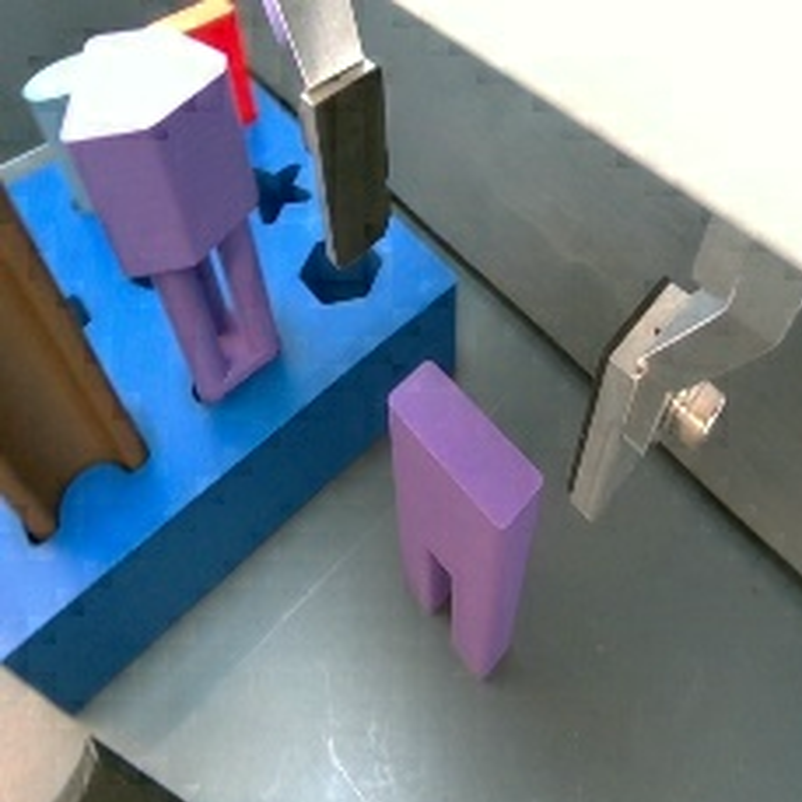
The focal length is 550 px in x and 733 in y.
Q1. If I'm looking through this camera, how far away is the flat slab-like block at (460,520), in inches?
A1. 7.0 in

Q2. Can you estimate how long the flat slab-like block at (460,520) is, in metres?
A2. 0.100 m

